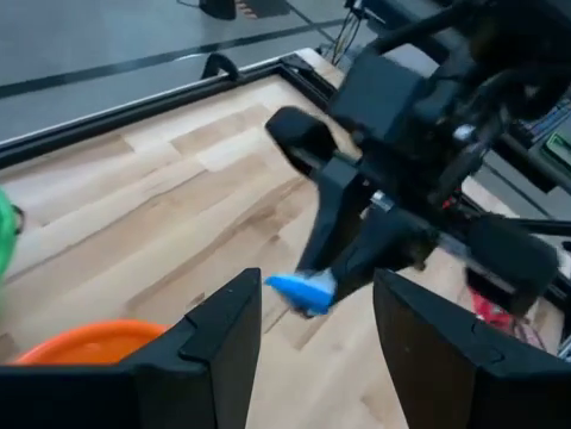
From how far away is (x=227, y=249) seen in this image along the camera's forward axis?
0.51 meters

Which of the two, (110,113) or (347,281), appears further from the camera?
(110,113)

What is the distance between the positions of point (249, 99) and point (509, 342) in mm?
711

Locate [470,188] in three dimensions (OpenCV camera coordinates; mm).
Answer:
(395, -55, 822)

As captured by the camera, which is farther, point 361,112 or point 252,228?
point 252,228

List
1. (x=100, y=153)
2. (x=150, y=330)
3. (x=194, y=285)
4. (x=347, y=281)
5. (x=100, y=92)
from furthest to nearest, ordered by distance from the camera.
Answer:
(x=100, y=92) > (x=100, y=153) > (x=194, y=285) > (x=150, y=330) > (x=347, y=281)

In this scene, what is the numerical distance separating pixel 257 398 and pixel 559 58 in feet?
1.27

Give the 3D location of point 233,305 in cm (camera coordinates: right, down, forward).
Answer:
(-1.1, 1.9, 8.0)

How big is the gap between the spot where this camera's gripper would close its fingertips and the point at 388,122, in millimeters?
94

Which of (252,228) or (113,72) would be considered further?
(113,72)

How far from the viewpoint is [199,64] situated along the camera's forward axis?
222.5 centimetres

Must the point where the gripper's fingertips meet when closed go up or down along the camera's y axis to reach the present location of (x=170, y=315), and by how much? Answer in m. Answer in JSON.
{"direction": "down", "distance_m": 0.093}

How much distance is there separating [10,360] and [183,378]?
0.40 metres

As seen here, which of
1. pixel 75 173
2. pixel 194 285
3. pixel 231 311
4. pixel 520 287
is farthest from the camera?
pixel 75 173

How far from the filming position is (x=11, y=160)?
0.46m

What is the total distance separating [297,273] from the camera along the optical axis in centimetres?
22.4

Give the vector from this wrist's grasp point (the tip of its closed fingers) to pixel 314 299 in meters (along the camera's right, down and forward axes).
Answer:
(0.005, 0.022, 0.079)

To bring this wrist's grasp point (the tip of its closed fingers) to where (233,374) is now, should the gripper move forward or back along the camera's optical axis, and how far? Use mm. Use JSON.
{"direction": "back", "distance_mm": 39}

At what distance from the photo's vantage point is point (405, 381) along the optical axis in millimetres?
85

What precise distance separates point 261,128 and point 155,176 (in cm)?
22.9

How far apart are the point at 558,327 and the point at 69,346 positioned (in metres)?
0.75

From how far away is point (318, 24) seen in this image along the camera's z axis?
3.19 meters

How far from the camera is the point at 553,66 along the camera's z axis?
0.17 m

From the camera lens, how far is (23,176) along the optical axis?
1.519 feet

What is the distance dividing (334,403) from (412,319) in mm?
406

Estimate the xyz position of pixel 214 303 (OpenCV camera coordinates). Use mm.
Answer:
(-15, 19, 81)

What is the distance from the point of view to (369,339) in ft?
1.66
